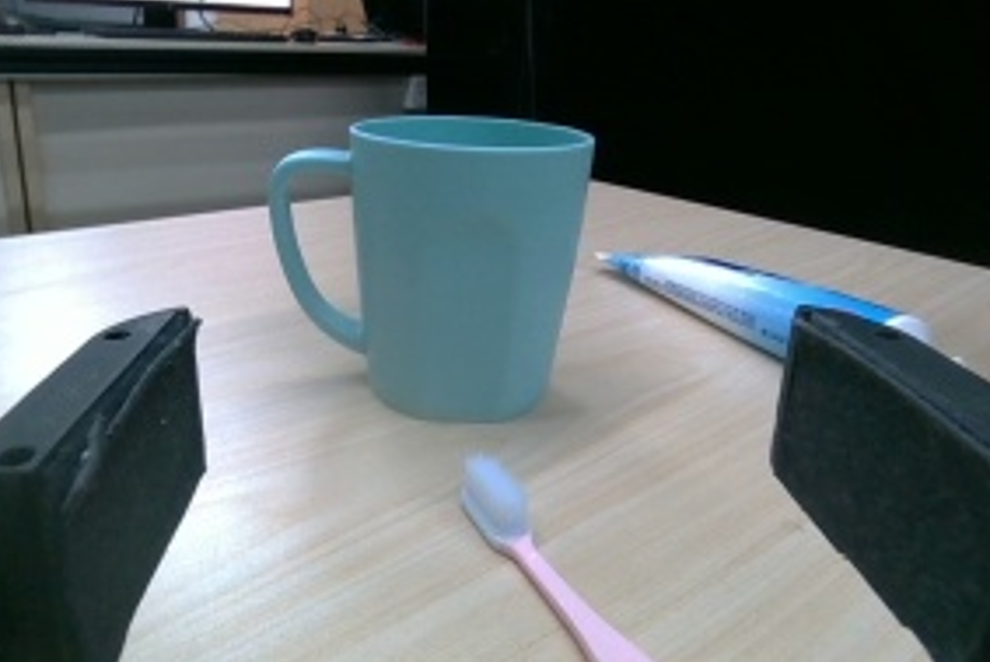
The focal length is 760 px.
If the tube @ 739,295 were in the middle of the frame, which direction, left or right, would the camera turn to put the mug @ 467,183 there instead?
left
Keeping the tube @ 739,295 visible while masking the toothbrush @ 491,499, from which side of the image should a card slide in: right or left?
left
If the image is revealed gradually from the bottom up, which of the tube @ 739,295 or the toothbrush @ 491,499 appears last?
the tube
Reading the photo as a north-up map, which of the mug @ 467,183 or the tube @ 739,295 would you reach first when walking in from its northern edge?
the mug
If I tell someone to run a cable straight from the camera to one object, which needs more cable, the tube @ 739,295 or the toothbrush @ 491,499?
the tube
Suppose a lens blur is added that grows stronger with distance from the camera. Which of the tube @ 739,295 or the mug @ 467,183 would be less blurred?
the mug
